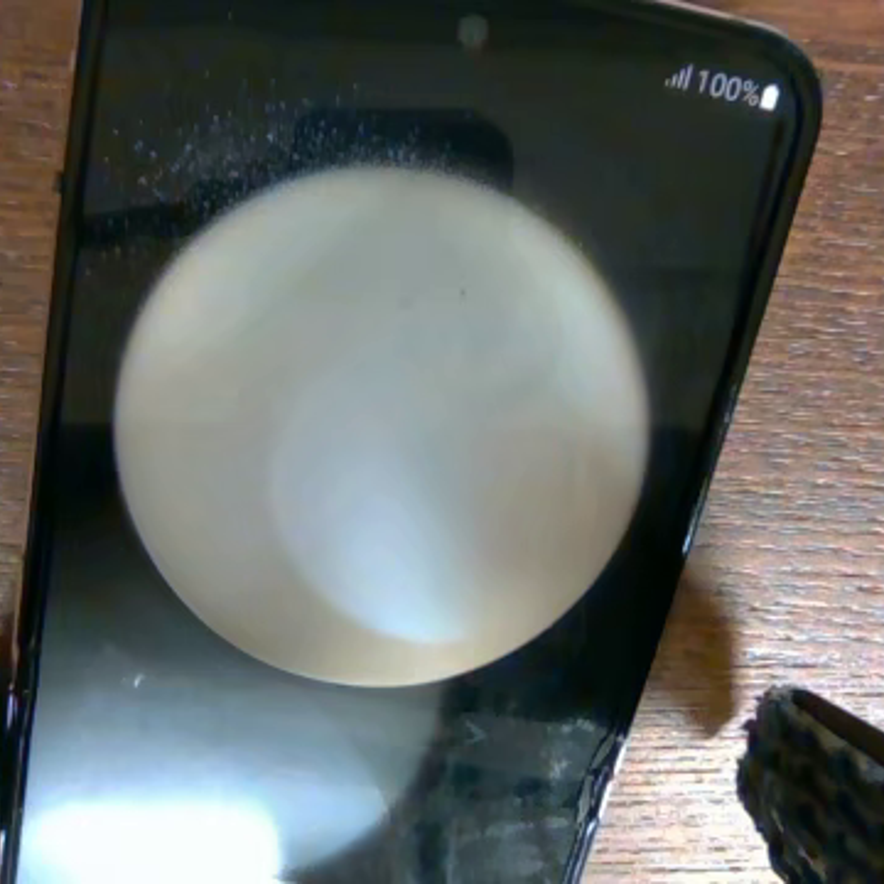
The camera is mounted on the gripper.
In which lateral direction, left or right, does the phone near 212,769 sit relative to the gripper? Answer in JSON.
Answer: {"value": "left"}
